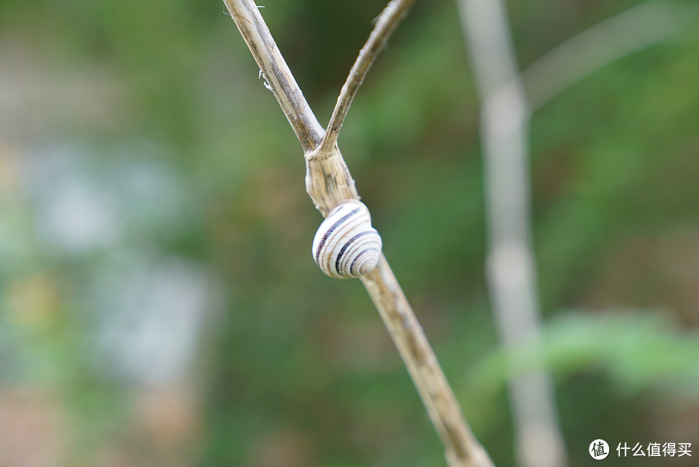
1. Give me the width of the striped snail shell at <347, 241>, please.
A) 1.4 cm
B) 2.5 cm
A
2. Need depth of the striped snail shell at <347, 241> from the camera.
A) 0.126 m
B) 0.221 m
A
